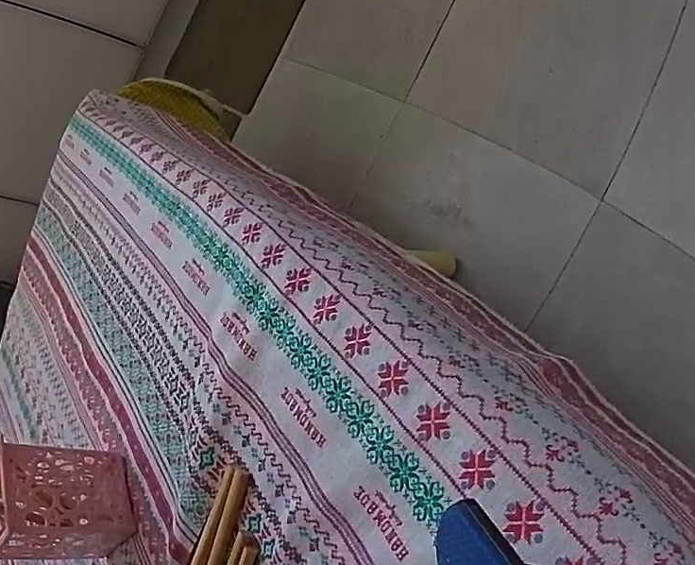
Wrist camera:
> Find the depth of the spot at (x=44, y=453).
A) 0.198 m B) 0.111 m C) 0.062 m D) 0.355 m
D)
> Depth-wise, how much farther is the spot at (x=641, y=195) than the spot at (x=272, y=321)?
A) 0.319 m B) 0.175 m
B)
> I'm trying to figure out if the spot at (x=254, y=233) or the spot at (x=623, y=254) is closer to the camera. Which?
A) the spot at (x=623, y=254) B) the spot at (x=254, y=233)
B)
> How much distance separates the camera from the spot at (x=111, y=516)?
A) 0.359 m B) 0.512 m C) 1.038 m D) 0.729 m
A)
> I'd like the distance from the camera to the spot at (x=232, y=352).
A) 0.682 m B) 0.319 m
B)
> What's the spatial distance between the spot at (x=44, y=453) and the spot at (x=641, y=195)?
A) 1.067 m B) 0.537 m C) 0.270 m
B)
